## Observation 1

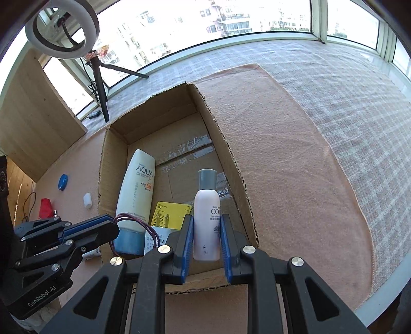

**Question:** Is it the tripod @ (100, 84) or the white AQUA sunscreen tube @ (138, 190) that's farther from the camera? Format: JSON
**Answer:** {"answer": "tripod"}

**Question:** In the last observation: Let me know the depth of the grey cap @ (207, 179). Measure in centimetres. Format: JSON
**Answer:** {"answer_cm": 12.5}

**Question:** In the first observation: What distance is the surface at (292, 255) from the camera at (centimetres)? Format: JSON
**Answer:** {"answer_cm": 14.6}

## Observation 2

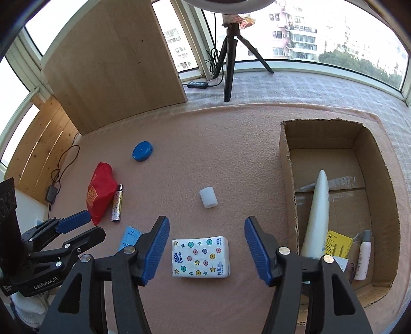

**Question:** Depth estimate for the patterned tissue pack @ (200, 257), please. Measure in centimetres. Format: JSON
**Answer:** {"answer_cm": 18.1}

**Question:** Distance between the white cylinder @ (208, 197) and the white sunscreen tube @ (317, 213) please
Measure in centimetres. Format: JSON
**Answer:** {"answer_cm": 15.3}

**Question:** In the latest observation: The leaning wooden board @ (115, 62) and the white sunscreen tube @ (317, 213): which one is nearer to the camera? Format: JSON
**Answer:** {"answer": "white sunscreen tube"}

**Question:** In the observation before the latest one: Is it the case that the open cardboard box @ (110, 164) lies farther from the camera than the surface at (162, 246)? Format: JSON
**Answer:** {"answer": true}

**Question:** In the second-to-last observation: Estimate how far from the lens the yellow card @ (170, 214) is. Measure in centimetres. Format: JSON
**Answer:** {"answer_cm": 19.4}

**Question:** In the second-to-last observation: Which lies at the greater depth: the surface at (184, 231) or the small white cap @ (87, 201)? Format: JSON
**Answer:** {"answer": "small white cap @ (87, 201)"}

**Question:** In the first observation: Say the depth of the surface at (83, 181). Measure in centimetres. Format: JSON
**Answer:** {"answer_cm": 29.6}

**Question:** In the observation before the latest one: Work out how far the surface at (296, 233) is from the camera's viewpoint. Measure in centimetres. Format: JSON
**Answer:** {"answer_cm": 15.5}

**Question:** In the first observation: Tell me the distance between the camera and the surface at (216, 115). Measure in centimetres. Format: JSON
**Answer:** {"answer_cm": 25.4}

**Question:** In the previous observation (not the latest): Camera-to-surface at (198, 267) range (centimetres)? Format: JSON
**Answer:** {"answer_cm": 16.5}

